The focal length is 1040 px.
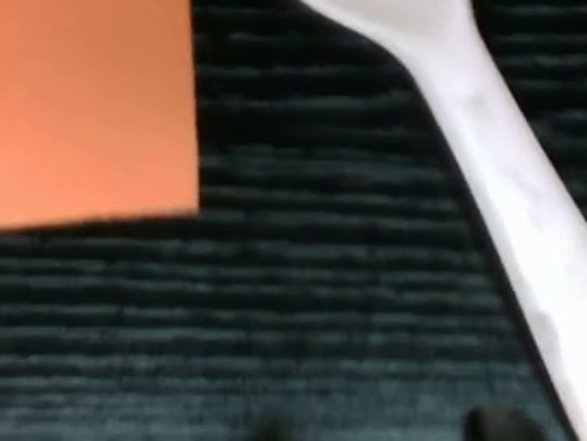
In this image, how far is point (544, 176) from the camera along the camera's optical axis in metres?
0.196

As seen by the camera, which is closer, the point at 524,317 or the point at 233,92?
the point at 233,92

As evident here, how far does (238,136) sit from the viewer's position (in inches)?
7.22

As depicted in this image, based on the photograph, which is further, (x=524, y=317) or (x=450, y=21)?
(x=524, y=317)

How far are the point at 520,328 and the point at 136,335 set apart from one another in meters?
0.076

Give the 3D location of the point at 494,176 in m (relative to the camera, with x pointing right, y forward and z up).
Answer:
(0.037, 0.194, 0.008)

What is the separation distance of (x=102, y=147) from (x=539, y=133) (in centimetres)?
9.0

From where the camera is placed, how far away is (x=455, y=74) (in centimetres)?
18.9

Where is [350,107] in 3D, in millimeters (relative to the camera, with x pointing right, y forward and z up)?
(10, 188, 20)

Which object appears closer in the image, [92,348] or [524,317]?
[92,348]

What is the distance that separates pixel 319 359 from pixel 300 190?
0.109ft

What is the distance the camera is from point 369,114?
0.620 ft

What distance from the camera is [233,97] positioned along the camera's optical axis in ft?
0.596

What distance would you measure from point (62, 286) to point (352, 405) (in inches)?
2.38

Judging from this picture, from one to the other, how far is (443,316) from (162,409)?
5.7 centimetres

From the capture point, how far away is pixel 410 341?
7.93 inches

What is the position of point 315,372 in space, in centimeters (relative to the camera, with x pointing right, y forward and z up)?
(0.4, 19.8, -2.9)

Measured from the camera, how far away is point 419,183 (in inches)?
7.67

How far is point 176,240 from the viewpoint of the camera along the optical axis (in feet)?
0.606

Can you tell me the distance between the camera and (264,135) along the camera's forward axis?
18.5 cm

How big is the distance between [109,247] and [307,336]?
0.041 meters
